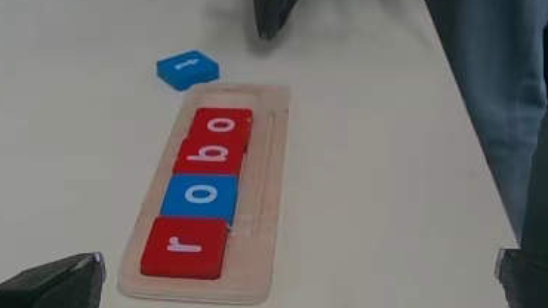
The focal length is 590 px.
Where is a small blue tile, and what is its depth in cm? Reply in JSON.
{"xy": [196, 196], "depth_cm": 23.4}
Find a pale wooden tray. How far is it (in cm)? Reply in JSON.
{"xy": [245, 282], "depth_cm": 20.5}
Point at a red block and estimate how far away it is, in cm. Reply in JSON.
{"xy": [185, 248], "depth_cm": 21.2}
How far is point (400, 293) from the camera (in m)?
0.20
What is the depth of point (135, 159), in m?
0.28
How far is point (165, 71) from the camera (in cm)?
32.7
